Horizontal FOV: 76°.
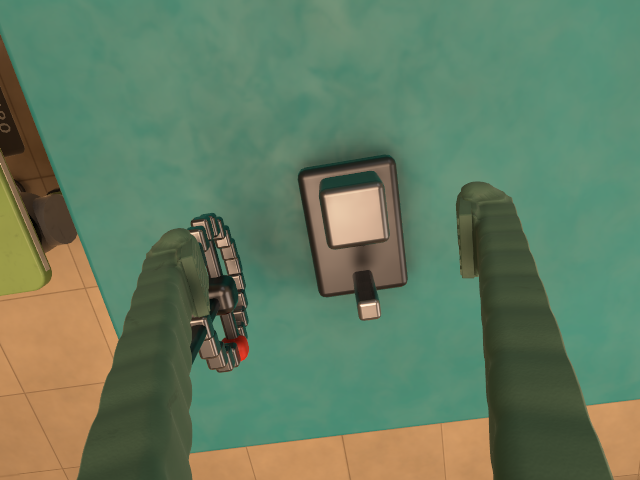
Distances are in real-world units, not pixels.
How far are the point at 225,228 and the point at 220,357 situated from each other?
105 millimetres

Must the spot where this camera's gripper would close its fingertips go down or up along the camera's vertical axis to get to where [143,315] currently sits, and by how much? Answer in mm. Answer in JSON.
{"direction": "down", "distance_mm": 27}

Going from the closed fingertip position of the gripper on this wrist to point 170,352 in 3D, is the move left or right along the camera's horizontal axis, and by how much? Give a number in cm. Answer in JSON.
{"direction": "left", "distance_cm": 5.1}

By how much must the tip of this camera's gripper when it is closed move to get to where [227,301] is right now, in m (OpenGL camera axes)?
(-0.070, -0.044, -0.061)

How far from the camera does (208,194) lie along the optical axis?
401 millimetres

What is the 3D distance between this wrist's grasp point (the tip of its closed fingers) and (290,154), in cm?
17.6

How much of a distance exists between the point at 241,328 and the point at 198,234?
0.099 meters

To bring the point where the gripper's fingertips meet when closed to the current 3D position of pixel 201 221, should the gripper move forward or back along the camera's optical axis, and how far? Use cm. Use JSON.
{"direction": "forward", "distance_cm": 5.5}

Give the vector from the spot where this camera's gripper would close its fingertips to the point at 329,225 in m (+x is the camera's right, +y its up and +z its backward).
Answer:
(0.003, 0.011, -0.080)

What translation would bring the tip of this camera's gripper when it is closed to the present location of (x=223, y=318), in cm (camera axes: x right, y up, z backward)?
(-7.9, -6.1, -8.3)

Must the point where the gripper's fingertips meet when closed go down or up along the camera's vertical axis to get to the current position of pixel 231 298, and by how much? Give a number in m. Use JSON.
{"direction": "down", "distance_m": 0.043}

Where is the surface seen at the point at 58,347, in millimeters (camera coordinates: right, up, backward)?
(-857, -352, -1351)

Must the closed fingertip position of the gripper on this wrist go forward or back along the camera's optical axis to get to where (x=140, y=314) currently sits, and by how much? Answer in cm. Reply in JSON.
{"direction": "back", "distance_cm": 8.5}

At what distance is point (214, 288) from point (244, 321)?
6.8cm

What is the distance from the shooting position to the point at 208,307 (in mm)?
205

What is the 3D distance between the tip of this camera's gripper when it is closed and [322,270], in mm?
166

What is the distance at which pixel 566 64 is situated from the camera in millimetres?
358

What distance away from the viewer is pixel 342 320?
1.468 ft

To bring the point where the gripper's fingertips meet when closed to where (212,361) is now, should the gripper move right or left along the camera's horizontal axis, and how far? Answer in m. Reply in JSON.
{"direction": "left", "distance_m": 0.077}

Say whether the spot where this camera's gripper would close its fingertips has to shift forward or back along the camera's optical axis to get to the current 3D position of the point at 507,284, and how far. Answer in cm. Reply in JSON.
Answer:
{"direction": "back", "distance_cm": 10.8}
